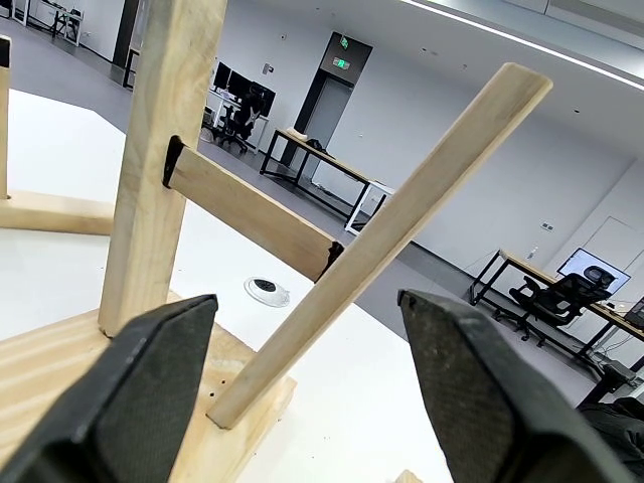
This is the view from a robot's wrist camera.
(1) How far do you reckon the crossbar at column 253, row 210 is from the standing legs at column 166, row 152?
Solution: 5.9cm.
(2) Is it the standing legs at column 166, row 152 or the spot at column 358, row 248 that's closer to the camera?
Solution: The spot at column 358, row 248.
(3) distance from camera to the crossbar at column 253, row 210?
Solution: 16.6cm.
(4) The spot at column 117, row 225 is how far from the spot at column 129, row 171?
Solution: 3.4cm.
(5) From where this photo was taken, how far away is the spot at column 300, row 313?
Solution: 15.3cm.
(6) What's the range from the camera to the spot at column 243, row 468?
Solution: 17.2cm.
